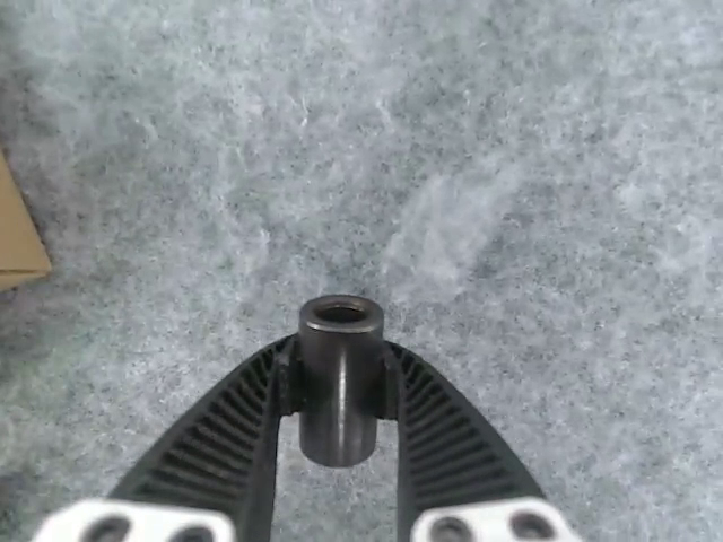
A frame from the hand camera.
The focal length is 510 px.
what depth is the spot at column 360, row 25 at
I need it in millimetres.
Roughly 161 mm from the viewpoint.
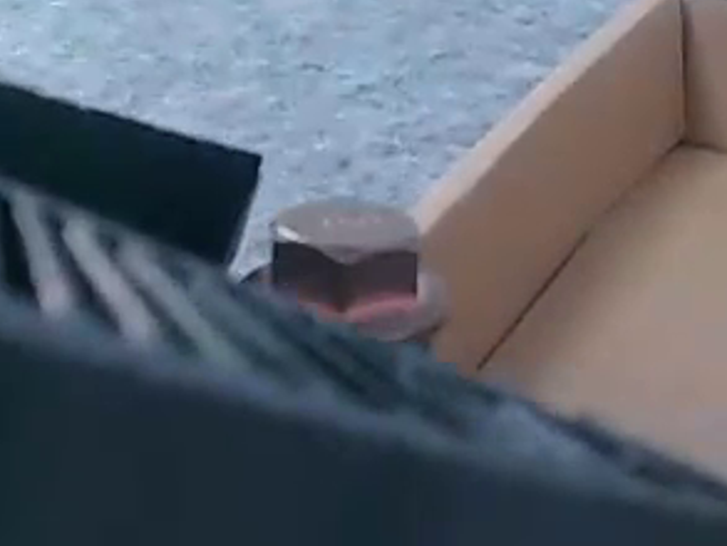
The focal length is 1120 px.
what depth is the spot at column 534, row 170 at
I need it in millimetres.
Roughly 210 mm from the viewpoint.
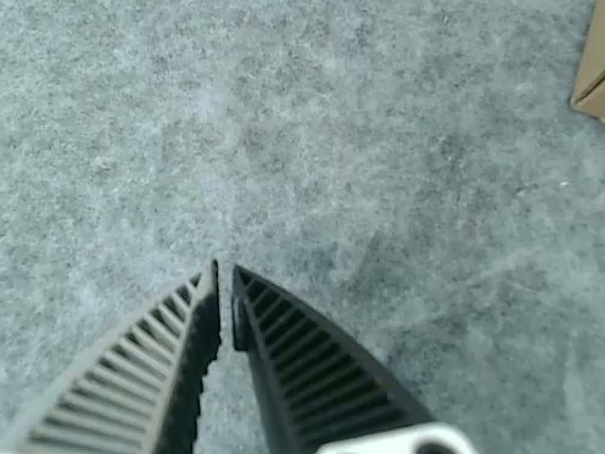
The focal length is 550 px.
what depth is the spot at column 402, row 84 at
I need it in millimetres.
Roughly 189 mm from the viewpoint.
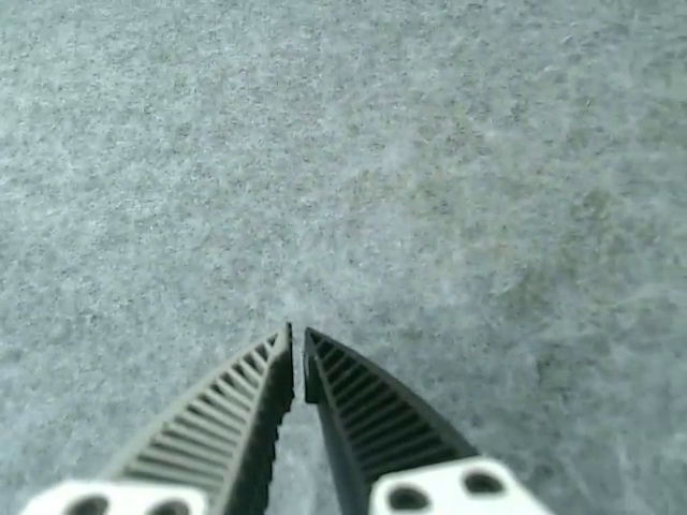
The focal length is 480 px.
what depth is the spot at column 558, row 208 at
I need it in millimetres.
Roughly 191 mm from the viewpoint.
